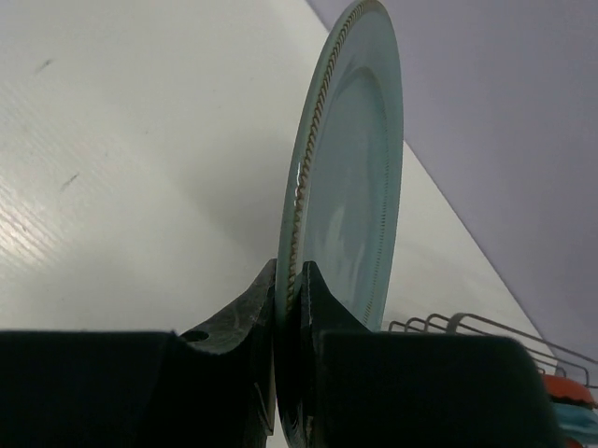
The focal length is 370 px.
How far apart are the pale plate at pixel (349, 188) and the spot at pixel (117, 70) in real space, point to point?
22.1 centimetres
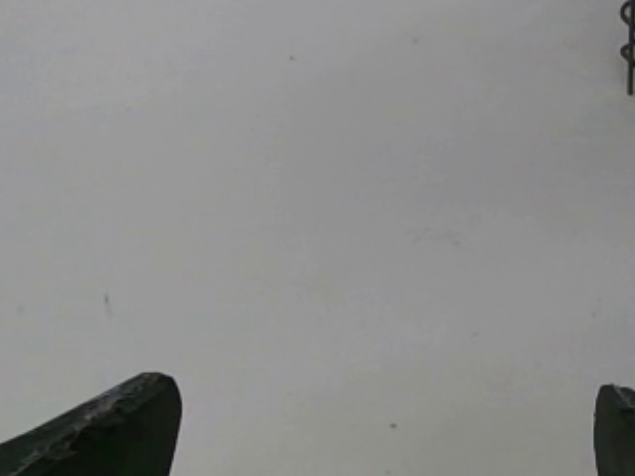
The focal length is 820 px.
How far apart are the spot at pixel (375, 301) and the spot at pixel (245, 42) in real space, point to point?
22.4 centimetres
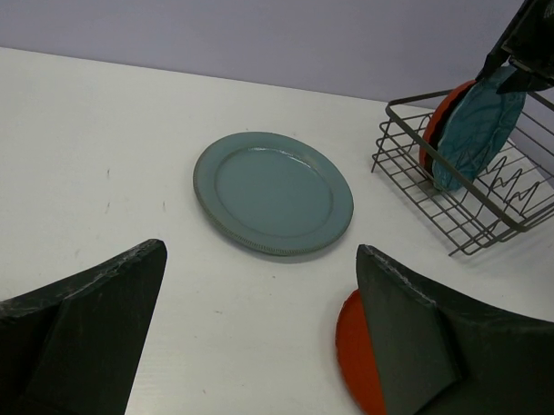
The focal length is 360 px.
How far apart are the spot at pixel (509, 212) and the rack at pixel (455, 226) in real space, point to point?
13.7 centimetres
